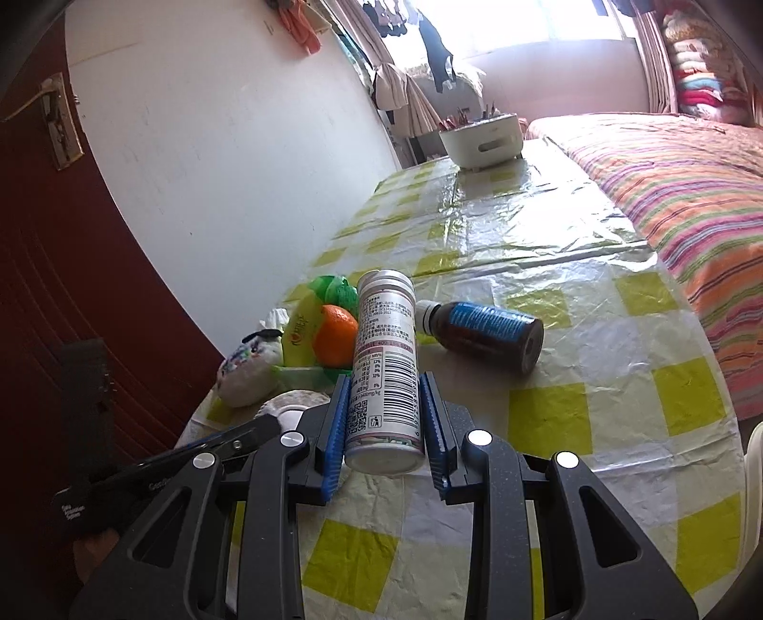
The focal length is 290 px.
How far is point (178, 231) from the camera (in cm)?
48.8
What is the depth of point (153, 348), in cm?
31.1
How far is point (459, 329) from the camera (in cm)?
21.0
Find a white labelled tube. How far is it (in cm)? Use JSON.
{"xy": [385, 367], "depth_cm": 11.5}
